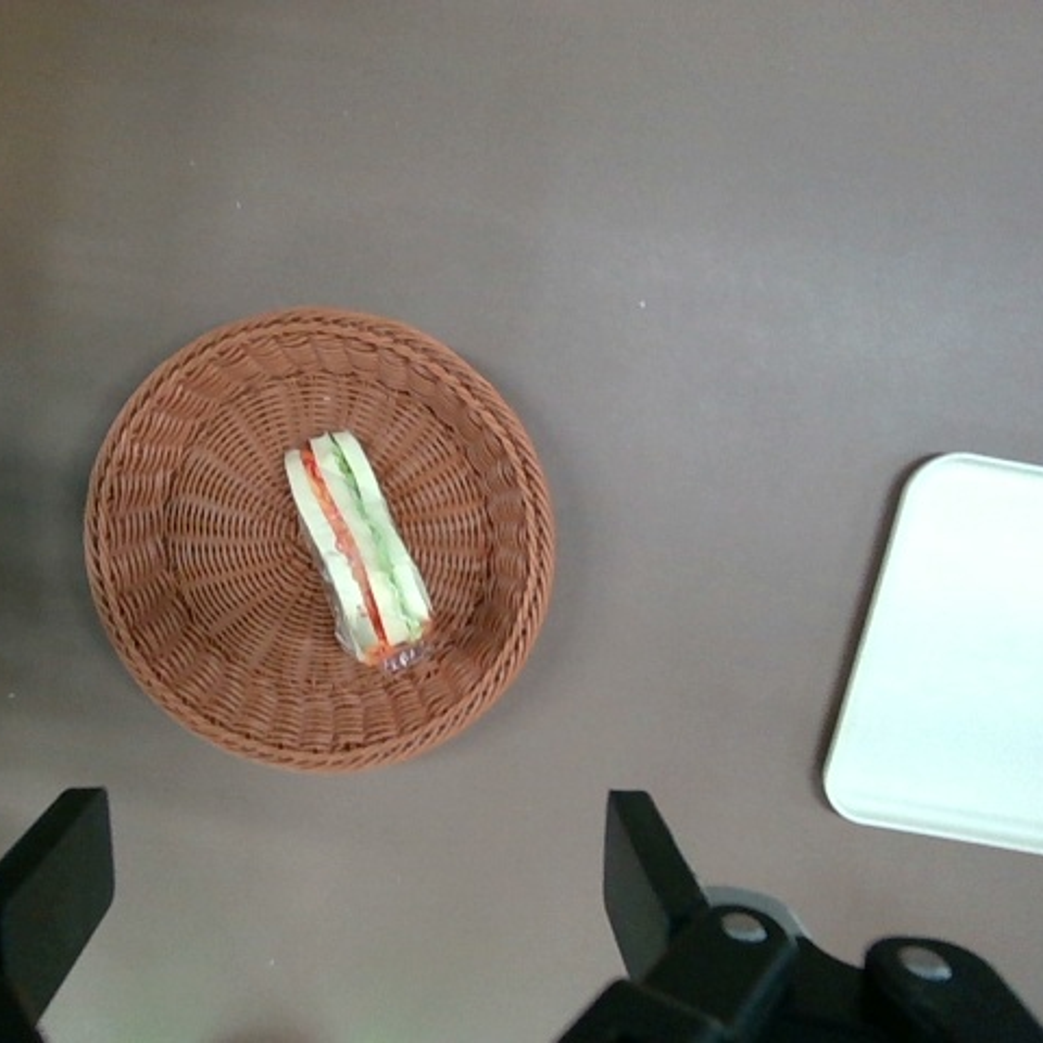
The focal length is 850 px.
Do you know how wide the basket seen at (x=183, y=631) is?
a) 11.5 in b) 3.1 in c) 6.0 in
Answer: a) 11.5 in
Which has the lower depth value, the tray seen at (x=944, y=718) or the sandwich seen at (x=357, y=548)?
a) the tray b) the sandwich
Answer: b) the sandwich
